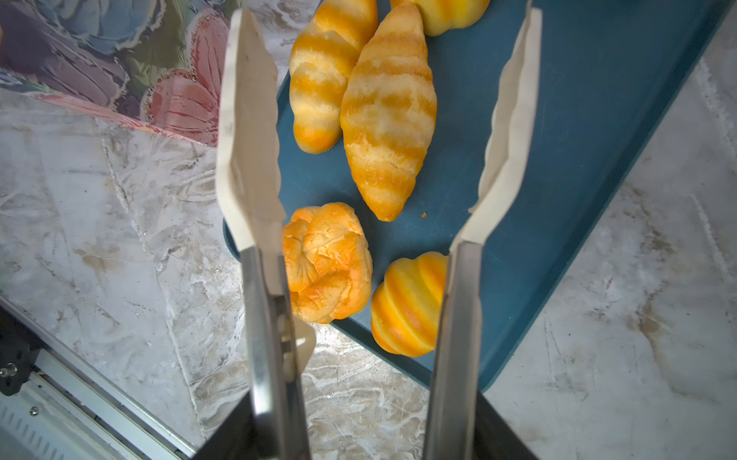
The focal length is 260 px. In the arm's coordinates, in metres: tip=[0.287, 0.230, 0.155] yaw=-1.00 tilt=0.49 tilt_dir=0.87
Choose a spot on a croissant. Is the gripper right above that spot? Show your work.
Croissant: at (390, 99)
Going straight down, the gripper lands at: (385, 302)
Gap right in the picture ~ 0.004 m
Gap up in the picture ~ 0.128 m
Picture right, in the arm's axes = (cos(yaw), sin(yaw)) = (cos(-1.00), sin(-1.00)) = (0.540, -0.841)
Picture up, in the arm's axes = (-sin(yaw), cos(yaw)) = (0.841, 0.540)
Move = gap right * picture right + gap up * picture up = 0.004 * (0.540, -0.841) + 0.128 * (0.841, 0.540) = (0.110, 0.066) m
Target = tip + move = (0.287, 0.230) + (0.110, 0.066) = (0.397, 0.296) m
Length of the move = sqrt(0.110**2 + 0.066**2) = 0.128 m
Lined up (within 0.02 m)? 0.128 >= 0.02, so no
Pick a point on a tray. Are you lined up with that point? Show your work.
Tray: at (623, 50)
Going straight down, the gripper lands at: (385, 302)
Gap right in the picture ~ 0.175 m
Gap up in the picture ~ 0.179 m
Picture right, in the arm's axes = (cos(yaw), sin(yaw)) = (cos(-1.00), sin(-1.00)) = (0.540, -0.841)
Picture up, in the arm's axes = (-sin(yaw), cos(yaw)) = (0.841, 0.540)
Move = gap right * picture right + gap up * picture up = 0.175 * (0.540, -0.841) + 0.179 * (0.841, 0.540) = (0.245, -0.051) m
Target = tip + move = (0.287, 0.230) + (0.245, -0.051) = (0.532, 0.179) m
Length of the move = sqrt(0.245**2 + (-0.051)**2) = 0.250 m
Lined up (within 0.02 m)? 0.250 >= 0.02, so no
